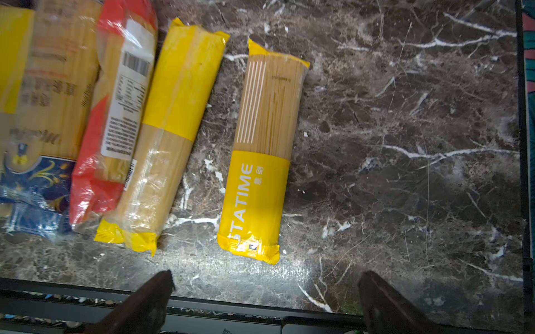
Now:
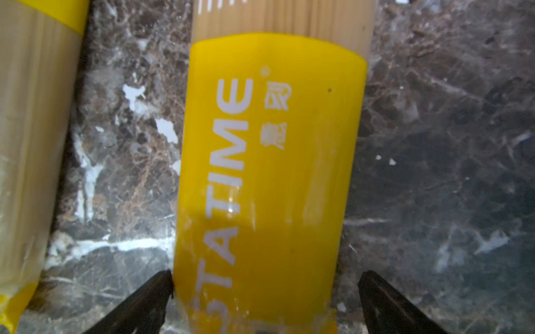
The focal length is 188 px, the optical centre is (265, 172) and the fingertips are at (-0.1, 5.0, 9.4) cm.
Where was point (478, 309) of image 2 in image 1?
[341, 255]
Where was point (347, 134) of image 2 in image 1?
[281, 181]
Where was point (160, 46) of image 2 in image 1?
[219, 146]
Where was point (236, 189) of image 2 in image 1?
[246, 197]
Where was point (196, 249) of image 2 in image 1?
[230, 217]
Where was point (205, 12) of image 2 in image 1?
[239, 142]
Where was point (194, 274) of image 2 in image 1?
[229, 225]
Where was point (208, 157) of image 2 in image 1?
[237, 187]
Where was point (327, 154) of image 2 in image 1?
[274, 187]
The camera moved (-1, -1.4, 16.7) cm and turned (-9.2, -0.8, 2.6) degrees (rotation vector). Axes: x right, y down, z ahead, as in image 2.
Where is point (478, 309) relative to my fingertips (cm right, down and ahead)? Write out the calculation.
Same point in image 1: (341, 255)
Lens distortion: small
Corrected for the turn = (341, 255) rotated by (9.2, 0.8, -2.6) degrees = (343, 218)
Parallax in x = 343 − 478 = -135 px
Pixels from centre = 343 − 265 = 78 px
Depth = (focal length × move right − pixels from centre × move ahead) ÷ parallax = (188 × (-1) − 78 × 16.7) ÷ (-135) = (-188 − 1302.6) ÷ (-135) = -1490.6 ÷ (-135) = 11.0 cm
Right of the camera ≈ 12.6 cm
Down from the camera ≈ 7.5 cm
Offset = (right, down, depth) − fingertips = (12.6, 7.5, 11.0) − (-0.1, 5.0, 9.4) = (12.7, 2.5, 1.6) cm
Is that point where the fingertips would close? no
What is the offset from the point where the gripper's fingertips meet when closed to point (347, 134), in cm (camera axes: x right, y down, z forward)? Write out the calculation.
Same point in image 1: (281, 181)
Lens distortion: small
Corrected for the turn = (281, 181) rotated by (9.2, 0.8, -2.6) degrees = (283, 150)
Parallax in x = 283 − 347 = -64 px
Pixels from centre = 283 − 265 = 18 px
Depth = (focal length × move right − pixels from centre × move ahead) ÷ parallax = (188 × (-1) − 18 × 16.7) ÷ (-64) = (-188 − 300.6) ÷ (-64) = -488.6 ÷ (-64) = 7.6 cm
Right of the camera = (x − centre x) × depth ÷ focal length = (347 − 265) × 7.6 ÷ 188 = 3.3 cm
Down from the camera = (y − centre y) × depth ÷ focal length = (134 − 172) × 7.6 ÷ 188 = -1.5 cm
Offset = (right, down, depth) − fingertips = (3.3, -1.5, 7.6) − (-0.1, 5.0, 9.4) = (3.4, -6.5, -1.8) cm
Is that point where the fingertips would close? no
